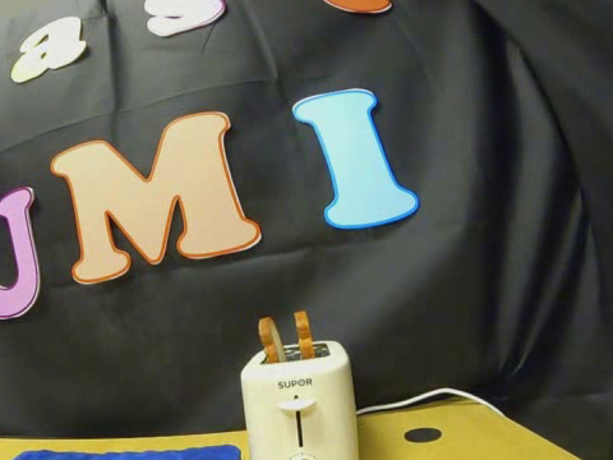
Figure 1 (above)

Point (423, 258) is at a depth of 67.9 cm.
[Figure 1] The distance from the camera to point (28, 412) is 63.7 cm.
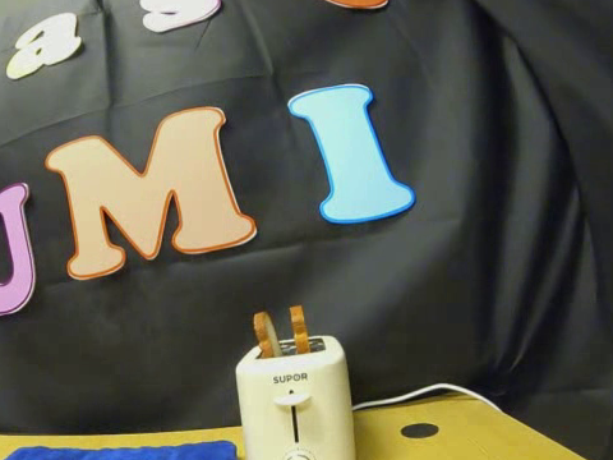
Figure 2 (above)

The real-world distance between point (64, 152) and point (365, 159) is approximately 62.1 cm.
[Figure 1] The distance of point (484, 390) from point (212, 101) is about 81.5 cm.
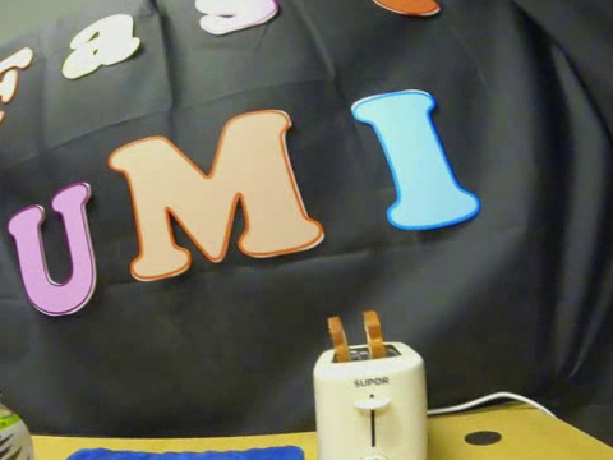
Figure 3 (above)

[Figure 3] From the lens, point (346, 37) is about 86.9 cm away.
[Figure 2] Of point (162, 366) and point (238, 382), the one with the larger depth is point (162, 366).
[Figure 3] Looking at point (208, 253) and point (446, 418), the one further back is point (208, 253).
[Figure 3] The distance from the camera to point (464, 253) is 67.4 cm.
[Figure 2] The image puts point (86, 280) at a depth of 71.0 cm.
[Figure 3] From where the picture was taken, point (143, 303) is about 74.4 cm away.
